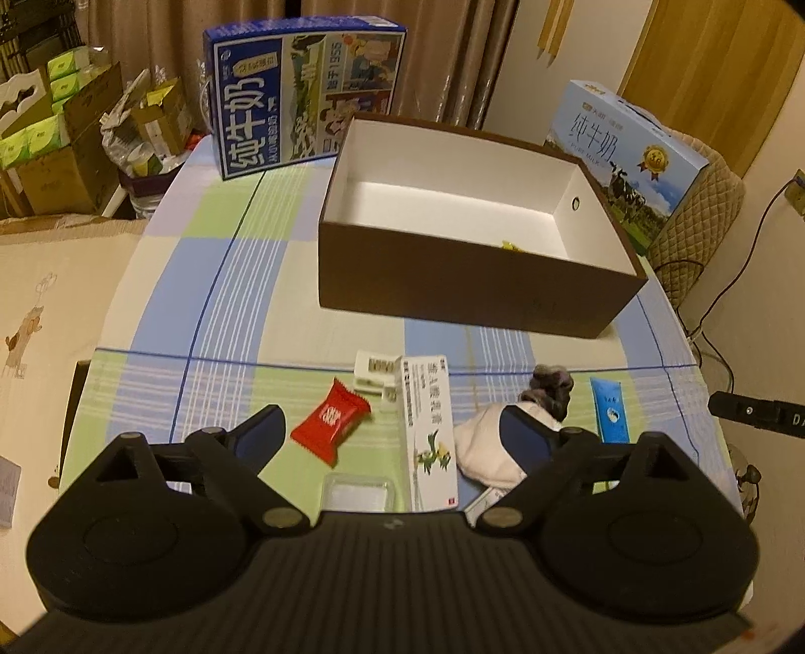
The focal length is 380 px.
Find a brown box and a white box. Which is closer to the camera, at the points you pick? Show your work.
Brown box: pixel (423, 202), depth ≈ 52.4 cm
White box: pixel (423, 385), depth ≈ 29.1 cm
Comparison: 29.1 < 52.4
Closer: white box
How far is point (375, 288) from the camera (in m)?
0.364
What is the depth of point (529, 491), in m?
0.068
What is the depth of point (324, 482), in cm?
29.0
